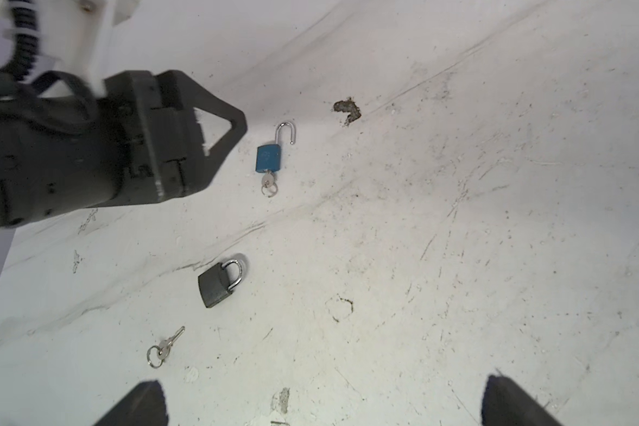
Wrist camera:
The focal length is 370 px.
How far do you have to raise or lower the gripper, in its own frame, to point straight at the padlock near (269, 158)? Down by 2.0 inches.
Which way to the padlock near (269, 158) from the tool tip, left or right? Left.
